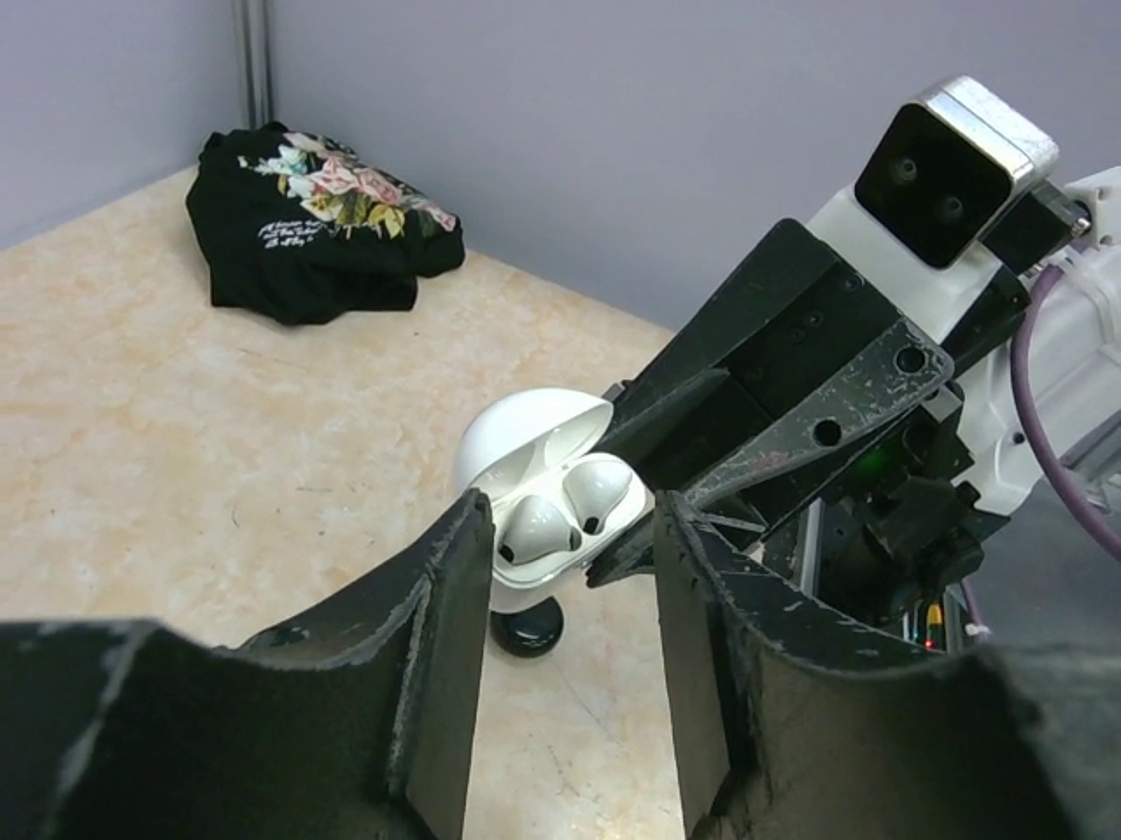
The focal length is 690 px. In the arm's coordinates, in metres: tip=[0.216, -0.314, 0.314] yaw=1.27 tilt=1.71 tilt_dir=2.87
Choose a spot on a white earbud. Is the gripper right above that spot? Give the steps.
White earbud: pixel (598, 489)
Going straight down, the gripper lands at: (570, 520)
Gap right in the image ~ 0.006 m
Gap up in the image ~ 0.008 m
Image right, in the arm's axes = (cos(yaw), sin(yaw)) = (cos(1.27), sin(1.27)) = (0.296, 0.955)
Image up, in the arm's axes = (-sin(yaw), cos(yaw)) = (-0.955, 0.296)
Move = gap right * image right + gap up * image up = 0.006 * (0.296, 0.955) + 0.008 * (-0.955, 0.296) = (-0.006, 0.008) m
New position = tip + move = (0.216, -0.314) + (-0.006, 0.008) = (0.210, -0.306) m
Length of the move = sqrt((-0.006)**2 + 0.008**2) = 0.010 m
Lined up (within 0.02 m)? 0.010 < 0.02, so yes
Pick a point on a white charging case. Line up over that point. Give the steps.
White charging case: pixel (519, 450)
Going straight down, the gripper lands at: (570, 520)
Gap right in the image ~ -0.013 m
Gap up in the image ~ 0.008 m
Image right, in the arm's axes = (cos(yaw), sin(yaw)) = (cos(1.27), sin(1.27)) = (0.296, 0.955)
Image up, in the arm's axes = (-sin(yaw), cos(yaw)) = (-0.955, 0.296)
Move = gap right * image right + gap up * image up = -0.013 * (0.296, 0.955) + 0.008 * (-0.955, 0.296) = (-0.011, -0.010) m
New position = tip + move = (0.216, -0.314) + (-0.011, -0.010) = (0.205, -0.324) m
Length of the move = sqrt((-0.011)**2 + (-0.010)**2) = 0.015 m
Lined up before moving (within 0.02 m)? 0.015 < 0.02, so yes
